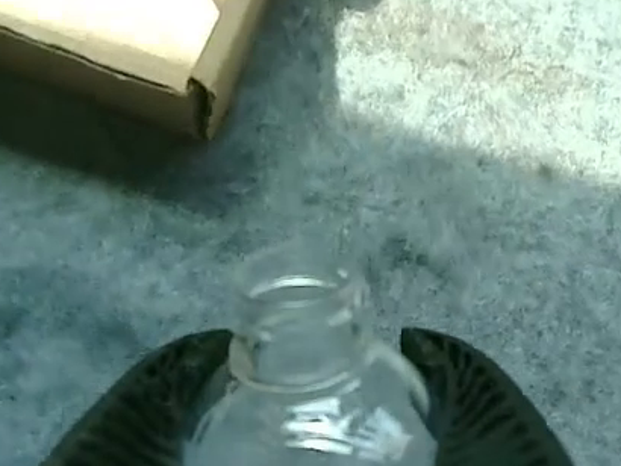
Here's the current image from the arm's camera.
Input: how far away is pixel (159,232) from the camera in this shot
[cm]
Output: Maybe 18.9 centimetres.
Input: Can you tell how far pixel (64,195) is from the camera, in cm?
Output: Its depth is about 18.9 centimetres.
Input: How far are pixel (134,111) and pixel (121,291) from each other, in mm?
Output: About 48 millimetres apart.
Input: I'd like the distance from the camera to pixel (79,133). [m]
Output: I'd say 0.192 metres.
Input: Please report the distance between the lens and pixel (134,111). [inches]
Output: I'd say 7.3 inches.
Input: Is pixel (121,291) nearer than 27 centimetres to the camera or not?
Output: yep
